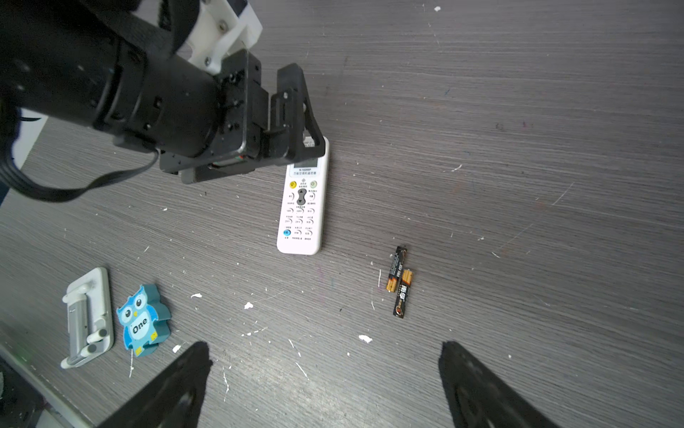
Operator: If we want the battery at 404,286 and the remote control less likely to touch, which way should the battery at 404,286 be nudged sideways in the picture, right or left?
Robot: Right
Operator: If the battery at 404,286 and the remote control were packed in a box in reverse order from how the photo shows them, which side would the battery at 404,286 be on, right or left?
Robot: Left
